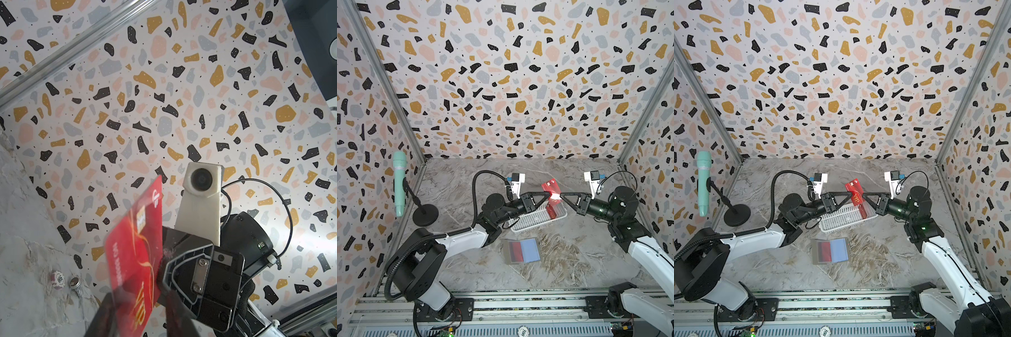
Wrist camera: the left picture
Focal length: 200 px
Operator: How far from the tips of my gripper is the card located at x=138, y=256?
Robot: 2.0 centimetres
